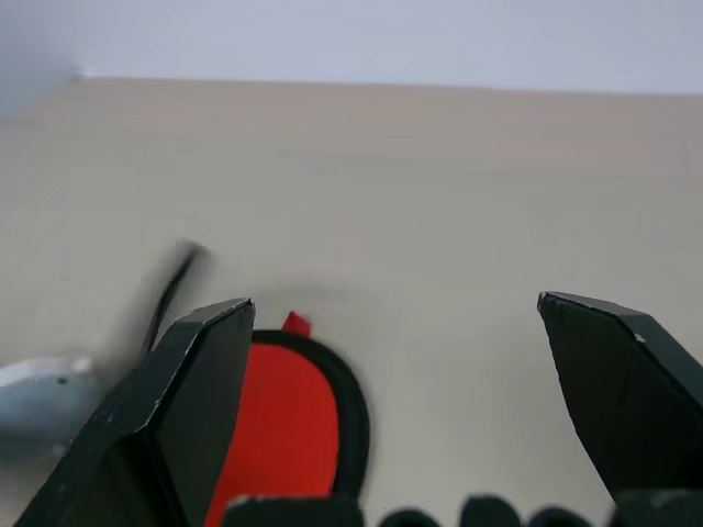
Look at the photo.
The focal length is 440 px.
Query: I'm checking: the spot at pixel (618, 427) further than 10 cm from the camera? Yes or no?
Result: no
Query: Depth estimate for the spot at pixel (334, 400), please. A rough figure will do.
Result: about 30 cm
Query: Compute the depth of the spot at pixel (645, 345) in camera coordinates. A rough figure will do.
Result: about 7 cm
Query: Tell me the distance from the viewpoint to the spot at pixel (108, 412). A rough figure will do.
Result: about 6 cm
